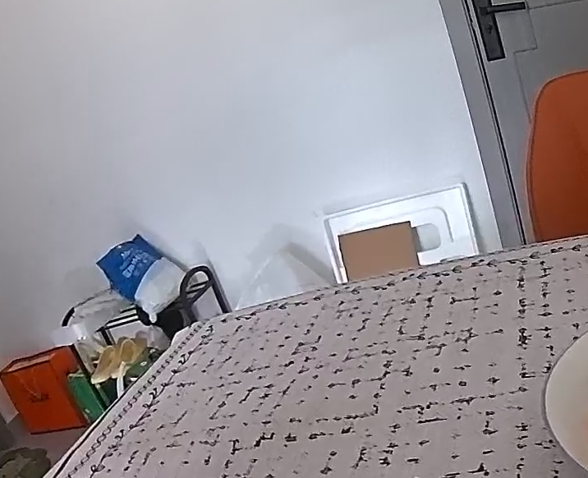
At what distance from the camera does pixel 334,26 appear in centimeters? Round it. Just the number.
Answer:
181
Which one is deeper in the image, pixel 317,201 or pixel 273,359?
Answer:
pixel 317,201
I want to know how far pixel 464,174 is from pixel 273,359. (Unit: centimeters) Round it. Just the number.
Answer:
138
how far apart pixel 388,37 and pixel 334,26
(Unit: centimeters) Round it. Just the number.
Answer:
17
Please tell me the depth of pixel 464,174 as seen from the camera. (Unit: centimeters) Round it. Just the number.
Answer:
182
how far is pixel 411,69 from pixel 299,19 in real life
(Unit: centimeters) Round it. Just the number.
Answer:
39
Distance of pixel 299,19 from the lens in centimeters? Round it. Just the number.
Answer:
184
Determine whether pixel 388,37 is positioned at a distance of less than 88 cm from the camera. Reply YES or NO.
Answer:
NO.
